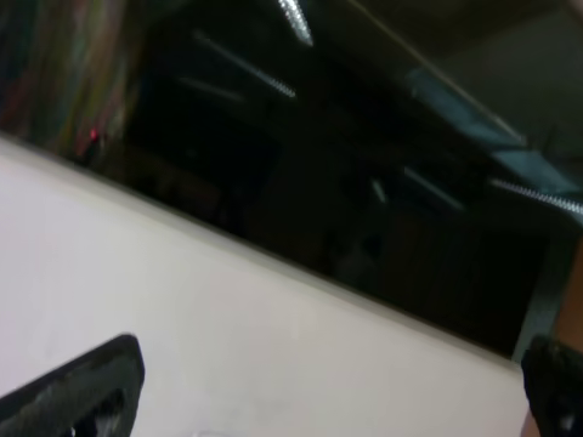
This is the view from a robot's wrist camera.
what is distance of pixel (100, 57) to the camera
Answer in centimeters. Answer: Approximately 113.1 centimeters.
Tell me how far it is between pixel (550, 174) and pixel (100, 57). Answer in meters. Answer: Approximately 1.450 meters.
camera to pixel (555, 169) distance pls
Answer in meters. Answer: Approximately 1.236 meters.
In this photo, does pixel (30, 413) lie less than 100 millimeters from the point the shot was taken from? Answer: Yes.
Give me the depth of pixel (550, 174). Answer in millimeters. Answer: Approximately 1271 millimeters.
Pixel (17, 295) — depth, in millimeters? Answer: Approximately 570 millimeters.
